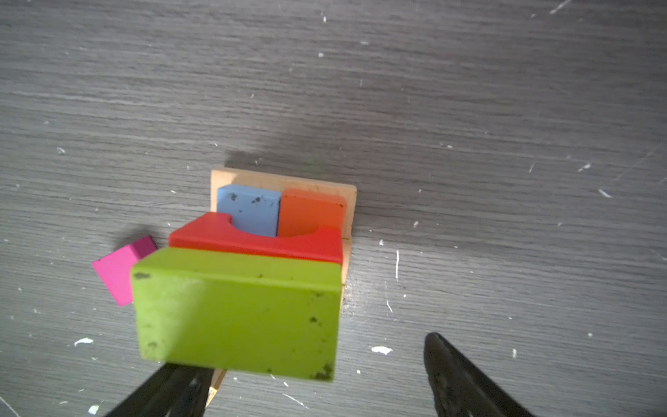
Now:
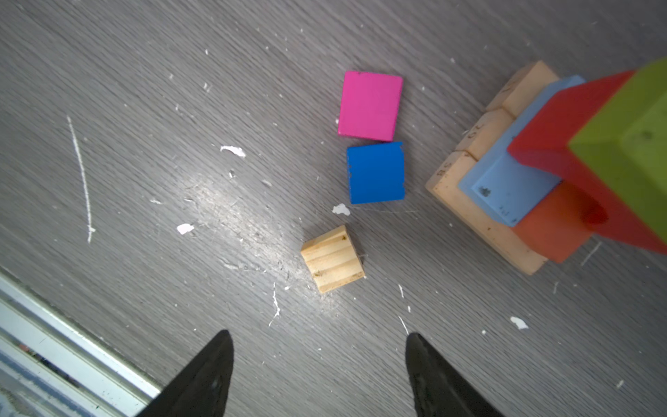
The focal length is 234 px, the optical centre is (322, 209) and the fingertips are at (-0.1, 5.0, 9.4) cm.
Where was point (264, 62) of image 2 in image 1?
[57, 273]
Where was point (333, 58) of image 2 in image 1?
[96, 242]
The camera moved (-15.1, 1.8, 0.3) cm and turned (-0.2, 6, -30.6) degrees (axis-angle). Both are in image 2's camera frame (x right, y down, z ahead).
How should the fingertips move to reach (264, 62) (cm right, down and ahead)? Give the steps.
Same point in image 1: (57, 273)
Lens distortion: small
Without the rotation = (57, 273) rotated by (0.2, -6, 30.6) degrees = (-1, 110)
Shift in x = -1 - 264 = -265 px
Pixels from centre = -1 - 322 = -323 px
Depth = (focal length * move right - pixels from centre * move ahead) / shift = (234 * (-15.1) - (-323) * 0.3) / (-265) = (-3533.4 - (-96.9)) / (-265) = -3436.5 / (-265) = 13.0 cm
Right of the camera: about -3.2 cm
Down from the camera: about -7.7 cm
From the fingertips = (right, down, depth) - fingertips = (-3.2, -7.7, 13.0) - (-0.1, 5.0, 9.4) = (-3.1, -12.7, 3.6) cm
Between the fingers? no
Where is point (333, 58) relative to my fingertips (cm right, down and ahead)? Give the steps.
Same point in image 1: (96, 242)
Lens distortion: small
Without the rotation = (96, 242) rotated by (0.2, -6, 30.6) degrees = (61, 104)
Shift in x = 61 - 333 = -272 px
Pixels from centre = 61 - 322 = -261 px
Depth = (focal length * move right - pixels from centre * move ahead) / shift = (234 * (-15.1) - (-261) * 0.3) / (-272) = (-3533.4 - (-78.3)) / (-272) = -3455.1 / (-272) = 12.7 cm
Right of the camera: about 0.6 cm
Down from the camera: about -7.7 cm
From the fingertips = (right, down, depth) - fingertips = (0.6, -7.7, 12.7) - (-0.1, 5.0, 9.4) = (0.7, -12.7, 3.3) cm
Between the fingers? no
